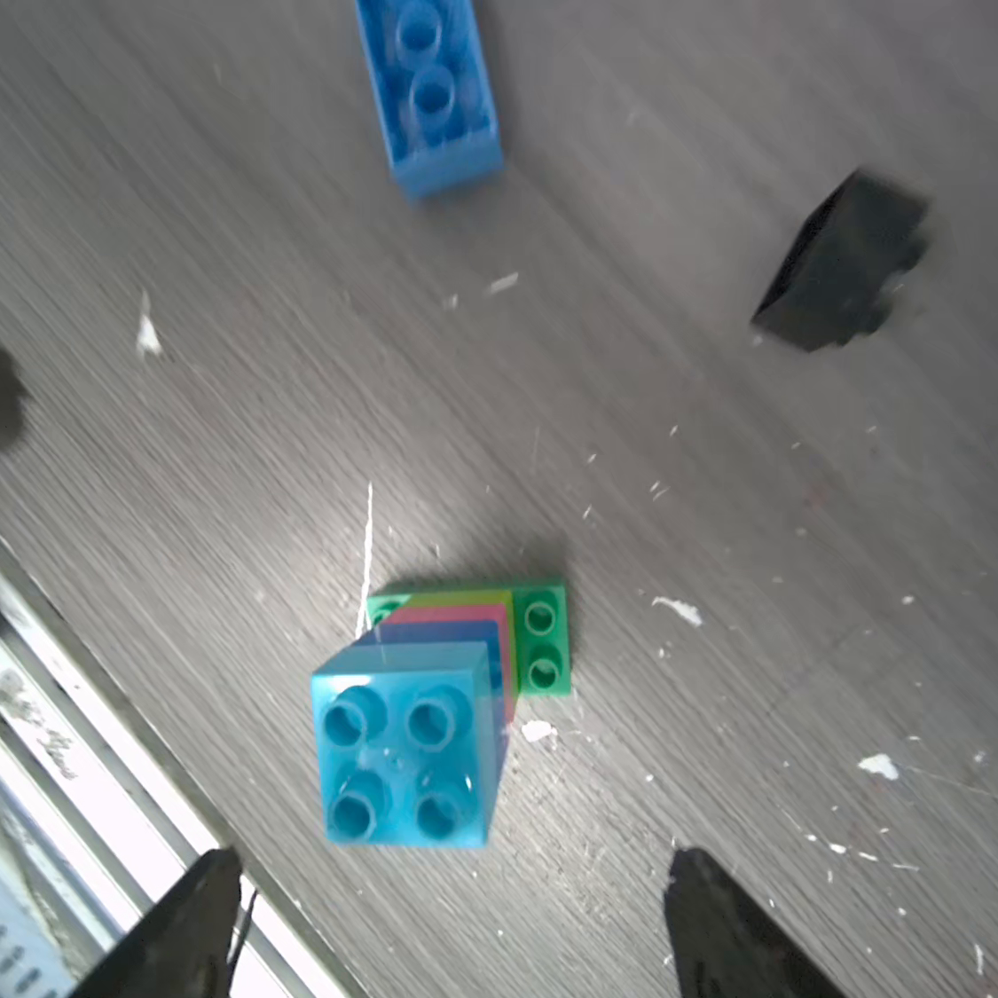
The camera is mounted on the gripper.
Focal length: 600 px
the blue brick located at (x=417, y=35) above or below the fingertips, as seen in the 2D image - above
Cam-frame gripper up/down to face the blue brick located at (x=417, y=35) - up
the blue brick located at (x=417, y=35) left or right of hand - left
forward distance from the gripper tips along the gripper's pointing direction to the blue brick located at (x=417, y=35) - 6 inches
